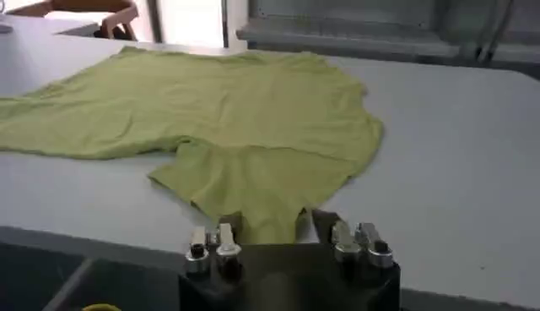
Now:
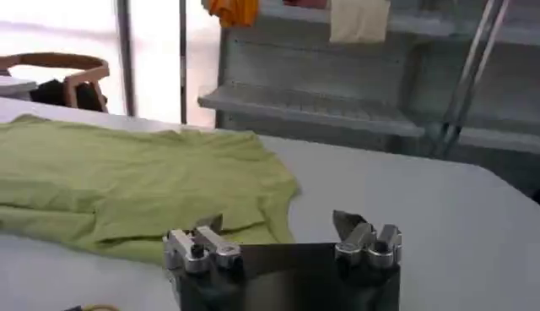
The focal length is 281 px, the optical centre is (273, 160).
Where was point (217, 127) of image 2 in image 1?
hidden
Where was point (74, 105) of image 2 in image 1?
hidden
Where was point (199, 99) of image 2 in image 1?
[237, 32]
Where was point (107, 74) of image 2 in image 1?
[137, 15]
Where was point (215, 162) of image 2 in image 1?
[293, 75]
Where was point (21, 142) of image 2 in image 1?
[136, 67]
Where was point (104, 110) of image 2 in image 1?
hidden
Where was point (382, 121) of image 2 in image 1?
[417, 43]
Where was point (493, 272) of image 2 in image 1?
[523, 133]
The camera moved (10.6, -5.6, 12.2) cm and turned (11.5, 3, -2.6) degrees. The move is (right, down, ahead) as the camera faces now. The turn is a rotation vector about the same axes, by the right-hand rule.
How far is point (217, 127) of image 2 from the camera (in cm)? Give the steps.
Match in image 1: hidden, so can't triangulate
Depth: about 150.7 cm
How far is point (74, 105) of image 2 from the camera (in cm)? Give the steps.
Match in image 1: hidden, so can't triangulate
Depth: about 138.6 cm
